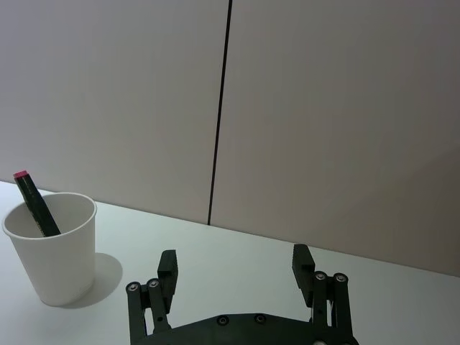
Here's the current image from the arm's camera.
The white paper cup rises 0.14 m from the work surface.
